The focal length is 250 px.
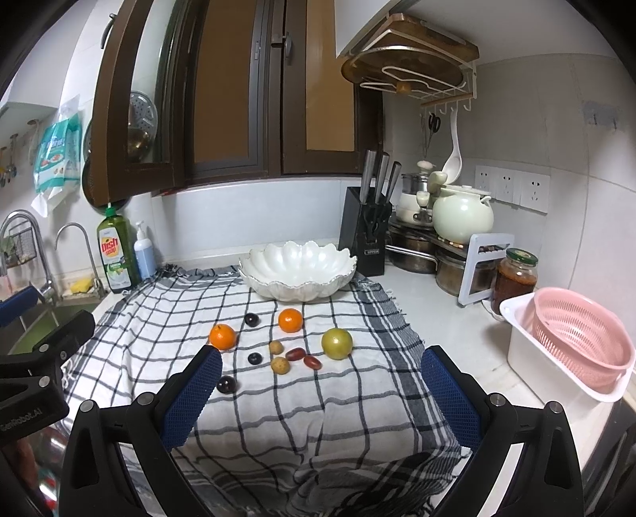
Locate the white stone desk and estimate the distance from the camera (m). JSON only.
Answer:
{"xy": [449, 318], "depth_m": 0.459}

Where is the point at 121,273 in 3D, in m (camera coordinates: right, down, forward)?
(-0.572, -0.001, 0.530)

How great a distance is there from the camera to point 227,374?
0.328 metres

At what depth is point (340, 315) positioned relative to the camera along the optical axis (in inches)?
19.00

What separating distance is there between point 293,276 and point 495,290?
50.8cm

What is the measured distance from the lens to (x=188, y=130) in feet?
2.150

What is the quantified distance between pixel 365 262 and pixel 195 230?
50.7 cm

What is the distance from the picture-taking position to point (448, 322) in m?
0.448

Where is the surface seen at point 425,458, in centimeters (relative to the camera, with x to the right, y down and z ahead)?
(11.1, 19.7, 18.9)

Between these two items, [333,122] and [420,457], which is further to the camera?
[333,122]

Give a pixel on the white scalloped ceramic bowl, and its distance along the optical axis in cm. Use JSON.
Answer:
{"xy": [298, 271], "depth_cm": 67.0}

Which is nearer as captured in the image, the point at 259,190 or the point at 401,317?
the point at 401,317

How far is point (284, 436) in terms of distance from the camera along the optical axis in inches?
9.40

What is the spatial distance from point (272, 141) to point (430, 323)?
0.678 metres

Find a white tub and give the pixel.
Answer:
[535, 366]

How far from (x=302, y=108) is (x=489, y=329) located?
80.3 centimetres

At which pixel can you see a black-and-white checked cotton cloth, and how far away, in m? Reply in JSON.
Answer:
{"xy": [318, 398], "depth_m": 0.294}

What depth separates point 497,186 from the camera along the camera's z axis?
19.85 inches

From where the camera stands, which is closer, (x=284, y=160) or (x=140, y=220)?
(x=140, y=220)

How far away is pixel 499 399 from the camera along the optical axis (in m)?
0.061

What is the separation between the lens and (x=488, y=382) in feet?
0.946
